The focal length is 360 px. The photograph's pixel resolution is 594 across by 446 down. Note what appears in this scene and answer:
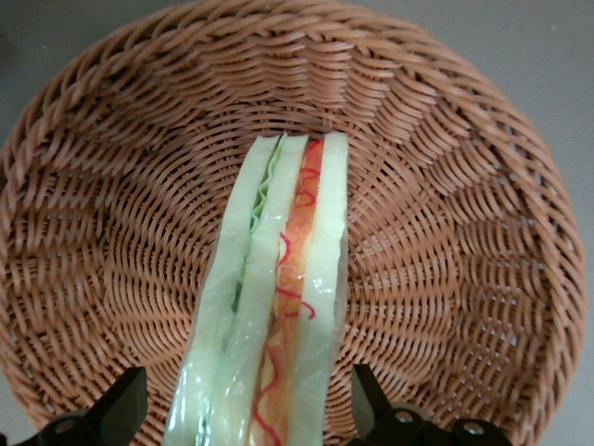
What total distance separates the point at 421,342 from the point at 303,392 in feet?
0.389

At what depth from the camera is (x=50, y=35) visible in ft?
0.660

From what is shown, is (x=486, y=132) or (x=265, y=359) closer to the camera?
(x=265, y=359)

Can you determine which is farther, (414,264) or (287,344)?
(414,264)

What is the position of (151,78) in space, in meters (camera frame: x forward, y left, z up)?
(0.168, 0.069, 0.070)

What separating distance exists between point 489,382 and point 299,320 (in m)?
0.130

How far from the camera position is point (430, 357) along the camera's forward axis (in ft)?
0.730

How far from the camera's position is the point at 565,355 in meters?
0.174

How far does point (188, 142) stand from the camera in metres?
0.202

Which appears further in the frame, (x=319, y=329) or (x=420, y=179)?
(x=420, y=179)

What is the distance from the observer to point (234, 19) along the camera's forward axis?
0.498 feet

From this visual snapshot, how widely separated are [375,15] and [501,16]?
84 millimetres

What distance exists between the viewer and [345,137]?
0.587ft

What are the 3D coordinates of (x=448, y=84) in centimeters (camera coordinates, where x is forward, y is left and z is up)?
(15.3, -6.4, 6.2)

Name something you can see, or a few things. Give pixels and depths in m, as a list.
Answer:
- sandwich (279, 308): 0.139 m
- basket (483, 233): 0.192 m

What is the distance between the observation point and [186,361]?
0.444 feet

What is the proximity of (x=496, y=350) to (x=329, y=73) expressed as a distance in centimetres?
17.1

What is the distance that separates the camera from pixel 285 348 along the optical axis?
134 millimetres
